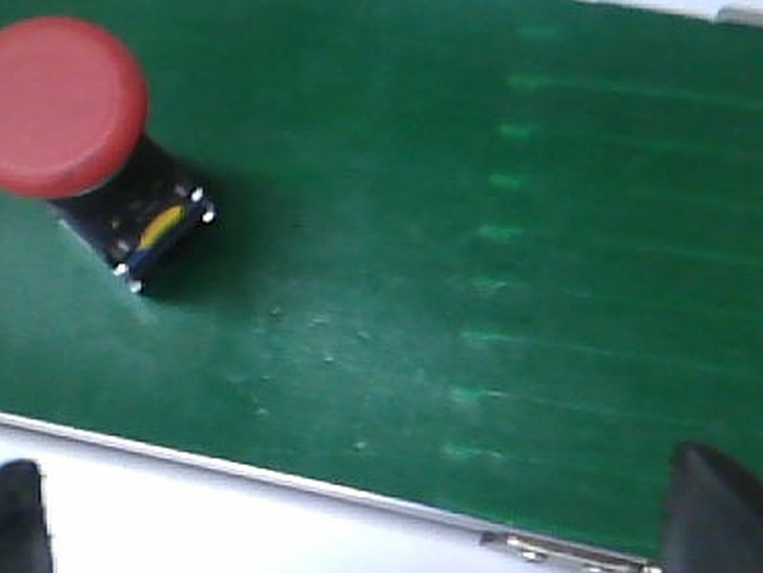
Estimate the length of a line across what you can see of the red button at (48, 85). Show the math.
True size ~ 3.7 cm
Edge pixels: (48, 17), (48, 197)
Size in pixels = 197 - 17 = 180 px
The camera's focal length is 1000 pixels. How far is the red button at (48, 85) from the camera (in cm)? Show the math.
Distance from the camera = focal length * true size / size in pixels = 1000 * 3.7 / 180 = 20.6 cm
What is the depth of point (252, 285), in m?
0.260
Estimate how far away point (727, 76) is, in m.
0.273
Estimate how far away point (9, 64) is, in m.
0.199
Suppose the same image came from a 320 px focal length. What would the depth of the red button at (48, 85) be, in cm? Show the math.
Distance from the camera = focal length * true size / size in pixels = 320 * 3.7 / 180 = 6.6 cm
